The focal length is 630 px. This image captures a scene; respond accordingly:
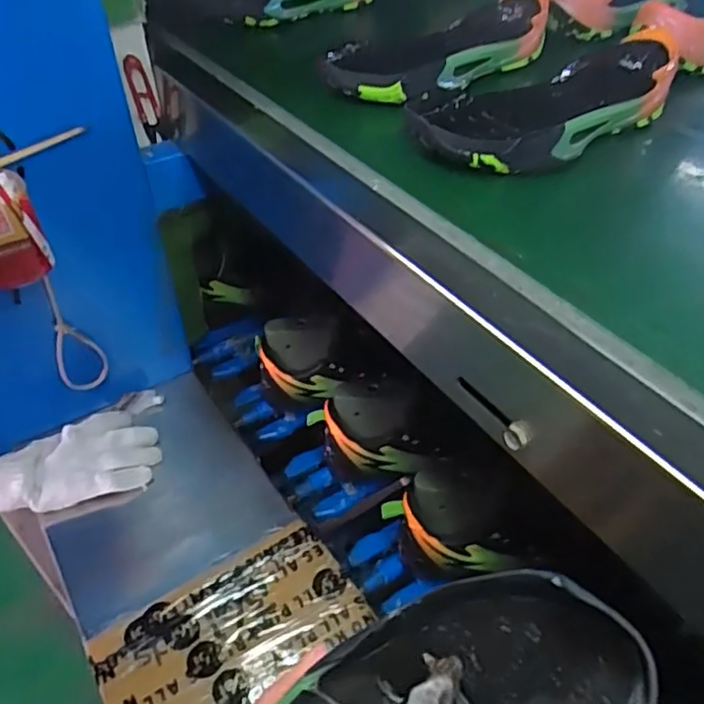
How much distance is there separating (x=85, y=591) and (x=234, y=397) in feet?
0.992

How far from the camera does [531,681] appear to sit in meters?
0.223

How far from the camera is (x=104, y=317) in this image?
2.703 feet

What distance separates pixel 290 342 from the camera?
775mm

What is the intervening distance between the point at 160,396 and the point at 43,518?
0.644 feet

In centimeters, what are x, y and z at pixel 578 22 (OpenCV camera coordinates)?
(23.9, -34.7, 66.7)

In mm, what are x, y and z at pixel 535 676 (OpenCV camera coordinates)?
(65, 114, 223)

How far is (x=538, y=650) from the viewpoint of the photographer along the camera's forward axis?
22.6 cm

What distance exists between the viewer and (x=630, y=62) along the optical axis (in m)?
0.563

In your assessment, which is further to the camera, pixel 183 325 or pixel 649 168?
pixel 183 325

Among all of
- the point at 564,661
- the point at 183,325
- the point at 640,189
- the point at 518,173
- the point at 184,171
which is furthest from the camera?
the point at 183,325

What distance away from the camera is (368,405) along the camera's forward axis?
0.693 metres

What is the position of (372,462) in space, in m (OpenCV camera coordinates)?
(0.023, 0.126, 0.724)

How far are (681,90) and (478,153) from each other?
27.5 cm

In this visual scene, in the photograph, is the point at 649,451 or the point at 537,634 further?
the point at 649,451

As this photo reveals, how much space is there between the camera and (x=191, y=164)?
0.678 metres

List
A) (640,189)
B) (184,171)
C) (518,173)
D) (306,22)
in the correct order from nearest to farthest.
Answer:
1. (518,173)
2. (640,189)
3. (184,171)
4. (306,22)

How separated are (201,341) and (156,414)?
162 mm

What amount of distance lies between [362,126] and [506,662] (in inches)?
18.87

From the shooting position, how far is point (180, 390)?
839 mm

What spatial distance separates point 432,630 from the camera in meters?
0.245

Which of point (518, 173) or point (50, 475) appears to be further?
point (50, 475)

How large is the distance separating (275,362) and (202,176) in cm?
23.9
